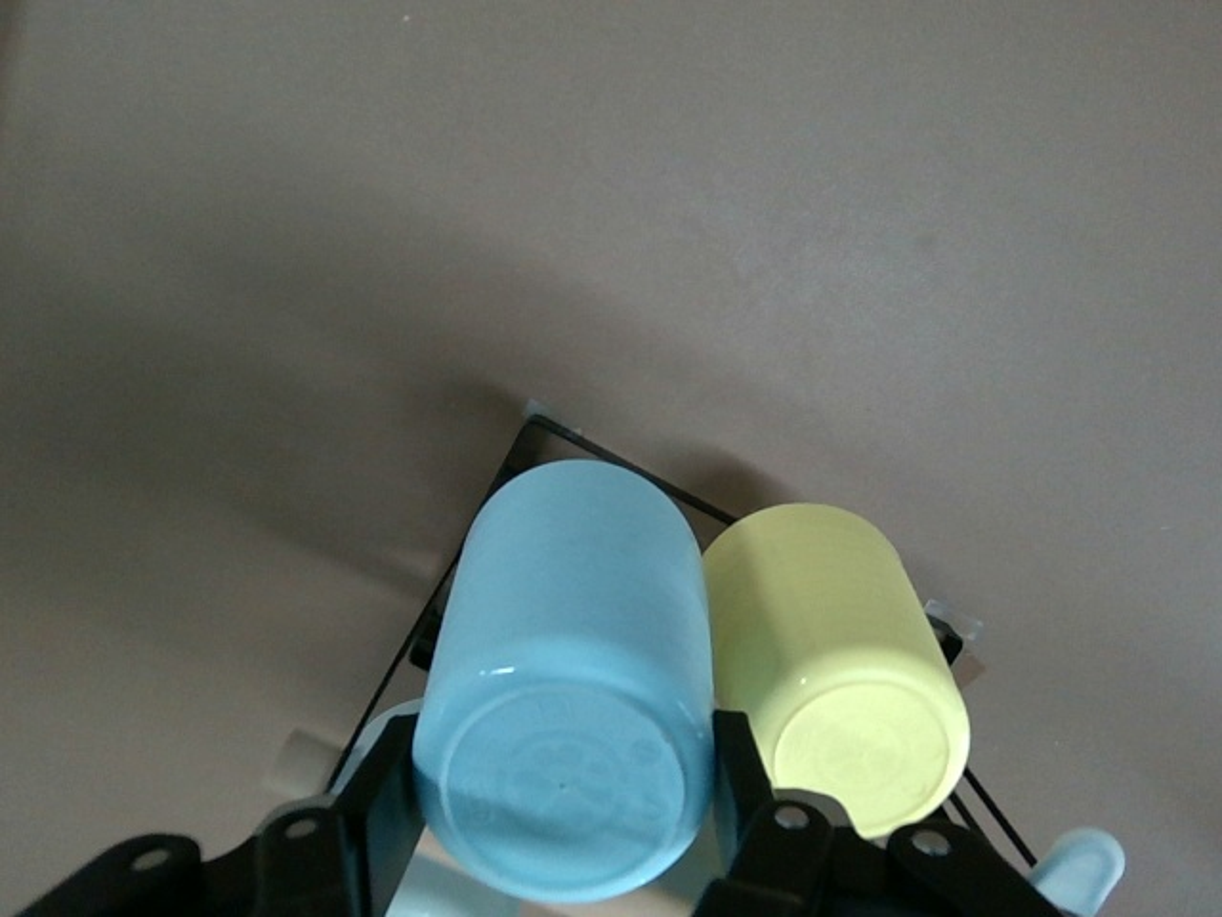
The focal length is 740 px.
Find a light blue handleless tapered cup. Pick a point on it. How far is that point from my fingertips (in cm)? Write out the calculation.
Where the fingertips would meet: at (570, 746), depth ≈ 16.4 cm
Light blue handleless tapered cup: at (562, 755), depth ≈ 13.1 cm
Ahead = object depth - fingertip depth = 13.1 - 16.4 = -3.3 cm
Right of the fingertips ≈ 0.1 cm
Down from the fingertips ≈ -1.1 cm
Distance = √(ahead² + right² + down²) = √((-3.3)² + 0.1² + (-1.1)²) = 3.5 cm
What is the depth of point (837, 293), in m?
0.315
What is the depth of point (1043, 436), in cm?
33.2
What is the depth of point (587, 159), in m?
0.300
